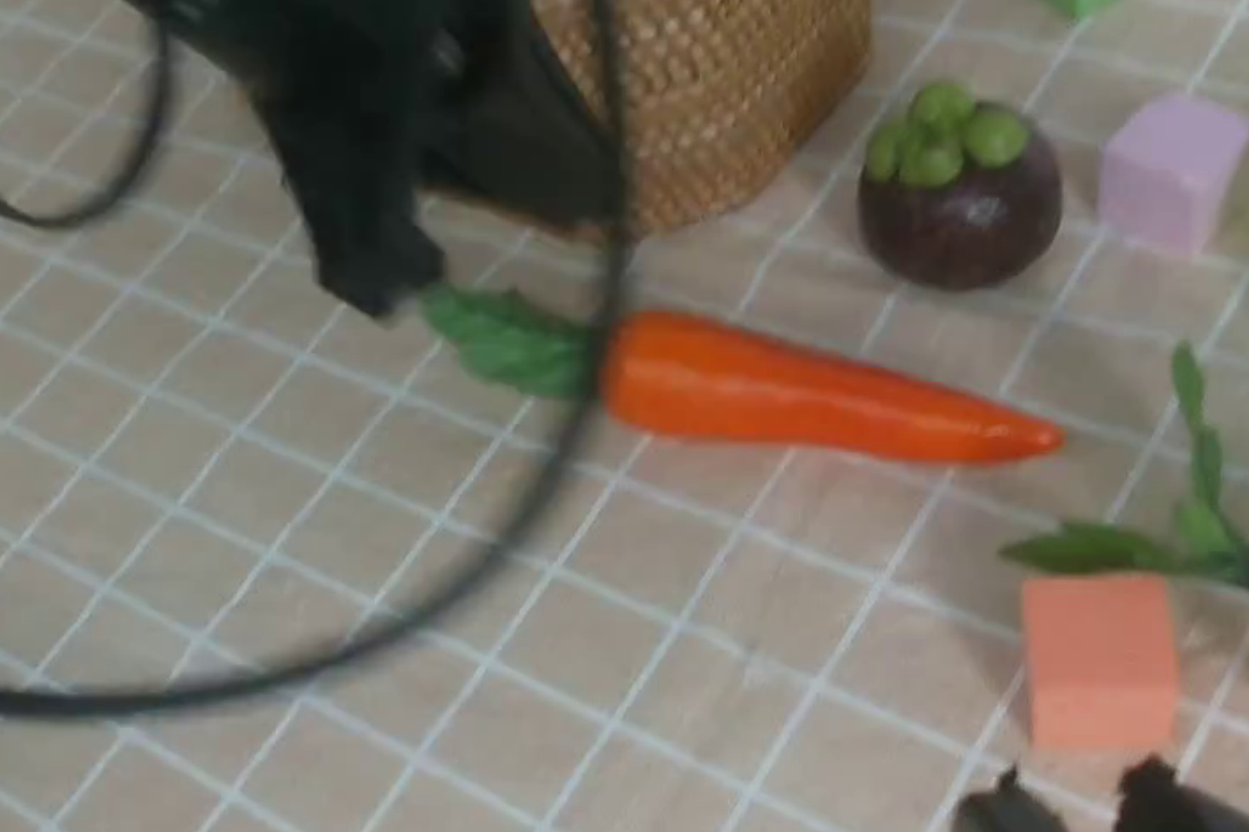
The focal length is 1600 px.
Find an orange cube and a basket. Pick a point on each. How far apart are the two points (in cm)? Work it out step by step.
Orange cube: at (1096, 620), depth ≈ 42.7 cm
Basket: at (742, 6), depth ≈ 53.1 cm
Difference in the image plane ≈ 21.1 cm
Depth difference = 53.1 − 42.7 = 10.4 cm
Distance = √(difference in the image plane² + depth difference²) = √(21.1² + 10.4²) = 23.5 cm
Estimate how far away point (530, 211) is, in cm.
39.0
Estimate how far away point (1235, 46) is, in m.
0.58
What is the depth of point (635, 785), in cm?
47.7
